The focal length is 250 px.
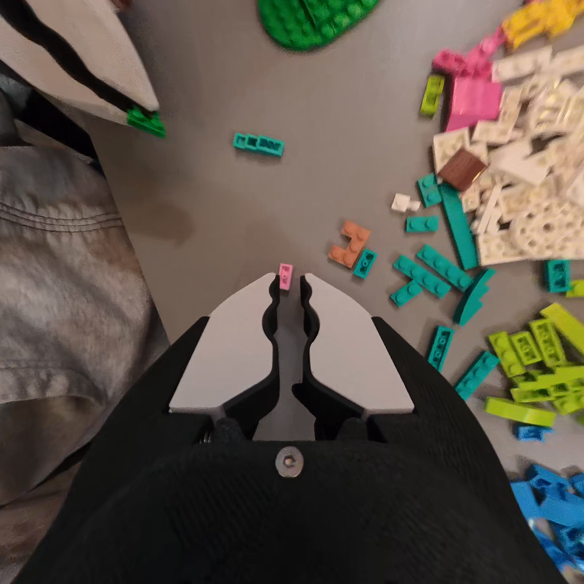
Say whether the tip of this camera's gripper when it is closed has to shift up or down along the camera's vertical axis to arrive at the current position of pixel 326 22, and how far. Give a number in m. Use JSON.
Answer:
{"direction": "up", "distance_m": 0.144}

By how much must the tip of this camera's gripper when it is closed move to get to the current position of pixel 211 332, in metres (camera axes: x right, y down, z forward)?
(-0.028, 0.023, -0.056)

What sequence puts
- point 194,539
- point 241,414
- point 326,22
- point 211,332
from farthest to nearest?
point 326,22 > point 211,332 > point 241,414 > point 194,539

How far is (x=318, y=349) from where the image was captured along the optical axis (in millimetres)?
81

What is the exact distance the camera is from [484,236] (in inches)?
5.03

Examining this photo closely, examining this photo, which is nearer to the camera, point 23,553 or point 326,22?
point 326,22

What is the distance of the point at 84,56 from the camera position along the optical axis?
10.4 centimetres

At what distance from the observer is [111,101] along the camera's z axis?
11.8 centimetres

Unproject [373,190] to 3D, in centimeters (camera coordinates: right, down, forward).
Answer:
(4.8, -5.9, 14.4)

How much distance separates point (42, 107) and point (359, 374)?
22.53 inches

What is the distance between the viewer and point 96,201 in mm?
239

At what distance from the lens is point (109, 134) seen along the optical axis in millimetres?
183

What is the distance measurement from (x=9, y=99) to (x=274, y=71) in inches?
11.41

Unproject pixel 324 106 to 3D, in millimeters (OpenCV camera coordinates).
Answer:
(19, -111, 146)

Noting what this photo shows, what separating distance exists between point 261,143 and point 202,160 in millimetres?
45

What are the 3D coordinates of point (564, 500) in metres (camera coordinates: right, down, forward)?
(0.142, 0.109, 0.128)

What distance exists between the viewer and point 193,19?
16.0 centimetres

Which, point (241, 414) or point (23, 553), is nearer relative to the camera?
point (241, 414)

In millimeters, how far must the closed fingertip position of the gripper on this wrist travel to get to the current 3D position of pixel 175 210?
101

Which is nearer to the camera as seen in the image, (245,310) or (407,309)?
(245,310)

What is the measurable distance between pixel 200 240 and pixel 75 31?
0.340 ft

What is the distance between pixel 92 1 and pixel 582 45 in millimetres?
218

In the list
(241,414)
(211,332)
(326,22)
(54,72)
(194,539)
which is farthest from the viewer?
(326,22)

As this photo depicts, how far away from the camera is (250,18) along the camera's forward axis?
0.498 ft

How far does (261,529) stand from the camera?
1.63 inches

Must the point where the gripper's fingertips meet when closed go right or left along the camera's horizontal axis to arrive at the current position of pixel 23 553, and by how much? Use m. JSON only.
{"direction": "left", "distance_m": 0.969}

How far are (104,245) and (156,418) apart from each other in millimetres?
230
